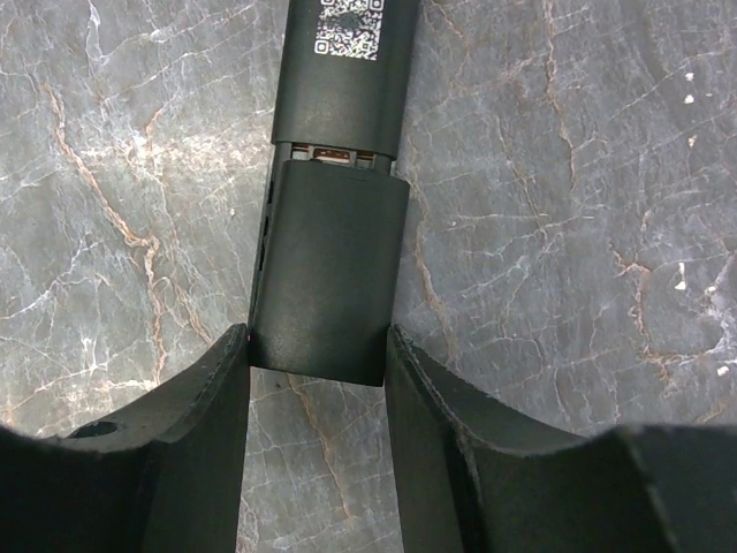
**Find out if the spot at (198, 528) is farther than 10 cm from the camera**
no

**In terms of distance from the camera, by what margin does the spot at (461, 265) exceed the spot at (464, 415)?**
8.4 cm

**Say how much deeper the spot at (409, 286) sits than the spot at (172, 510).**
10.0 cm

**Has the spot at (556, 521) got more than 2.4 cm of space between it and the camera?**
yes

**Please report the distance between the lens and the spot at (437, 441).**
8.3 cm

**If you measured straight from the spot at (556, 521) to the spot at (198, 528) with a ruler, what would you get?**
5.9 cm

